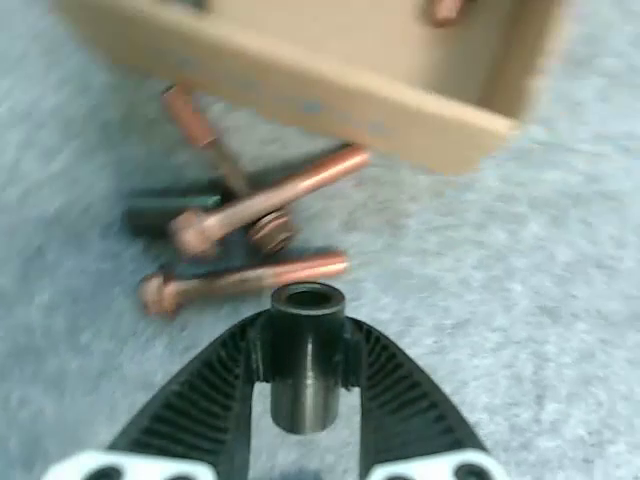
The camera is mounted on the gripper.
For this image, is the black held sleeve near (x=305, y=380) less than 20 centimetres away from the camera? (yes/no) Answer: yes
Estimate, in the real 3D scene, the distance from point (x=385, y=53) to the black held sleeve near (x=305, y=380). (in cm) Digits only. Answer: 13.2
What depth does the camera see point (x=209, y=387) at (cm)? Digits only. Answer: 9.1
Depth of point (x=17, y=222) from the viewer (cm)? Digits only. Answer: 17.6
